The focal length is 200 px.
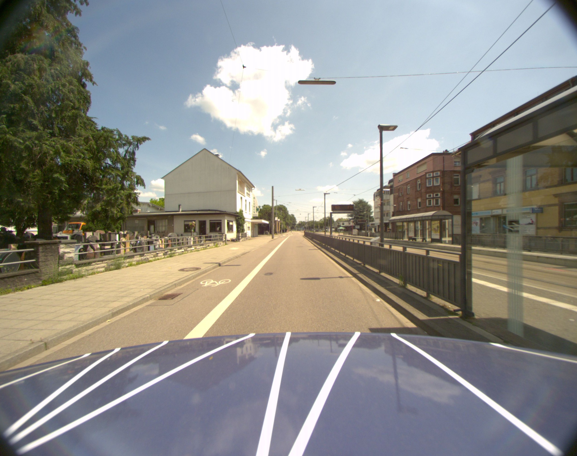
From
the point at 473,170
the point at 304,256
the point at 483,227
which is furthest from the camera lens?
the point at 483,227

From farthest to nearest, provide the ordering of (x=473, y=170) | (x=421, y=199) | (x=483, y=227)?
(x=421, y=199) > (x=483, y=227) > (x=473, y=170)

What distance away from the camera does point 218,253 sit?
542 inches

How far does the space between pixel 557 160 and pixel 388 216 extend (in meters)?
53.6

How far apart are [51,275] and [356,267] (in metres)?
9.37

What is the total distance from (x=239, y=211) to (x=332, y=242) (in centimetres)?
1996

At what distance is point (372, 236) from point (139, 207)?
3468cm

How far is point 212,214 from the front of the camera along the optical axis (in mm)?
24728

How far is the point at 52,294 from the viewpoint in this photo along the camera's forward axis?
5066 mm

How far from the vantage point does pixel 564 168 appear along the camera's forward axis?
3044mm

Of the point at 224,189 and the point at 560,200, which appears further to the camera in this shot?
the point at 224,189

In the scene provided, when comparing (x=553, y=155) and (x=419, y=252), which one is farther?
(x=419, y=252)

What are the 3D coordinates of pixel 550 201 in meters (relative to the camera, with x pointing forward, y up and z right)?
(18.86, 2.46, 24.17)

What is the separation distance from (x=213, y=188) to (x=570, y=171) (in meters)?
32.3

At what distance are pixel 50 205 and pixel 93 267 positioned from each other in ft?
16.8

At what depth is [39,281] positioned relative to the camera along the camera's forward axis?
16.9 ft

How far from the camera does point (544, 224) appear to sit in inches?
758

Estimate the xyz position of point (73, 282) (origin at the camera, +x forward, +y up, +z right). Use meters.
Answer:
(5.91, -1.57, -6.24)

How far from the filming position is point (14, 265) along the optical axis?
5905 mm

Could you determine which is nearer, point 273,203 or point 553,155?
point 553,155

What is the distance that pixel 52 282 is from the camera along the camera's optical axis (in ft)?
17.7

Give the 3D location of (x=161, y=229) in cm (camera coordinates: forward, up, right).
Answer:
(2679, -19, -1673)

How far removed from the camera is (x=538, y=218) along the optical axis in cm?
1980
